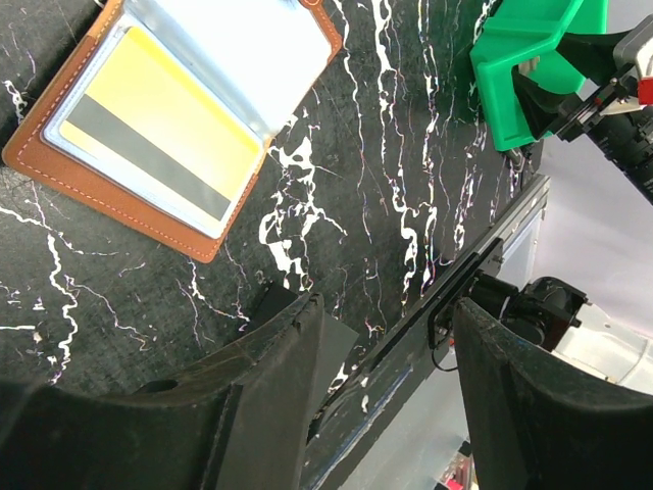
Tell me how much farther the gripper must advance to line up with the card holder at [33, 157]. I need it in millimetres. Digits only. 49
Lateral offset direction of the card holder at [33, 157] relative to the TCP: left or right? left
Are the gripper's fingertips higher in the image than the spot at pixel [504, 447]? yes
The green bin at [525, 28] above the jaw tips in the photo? yes
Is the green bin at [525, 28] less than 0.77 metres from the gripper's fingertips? yes
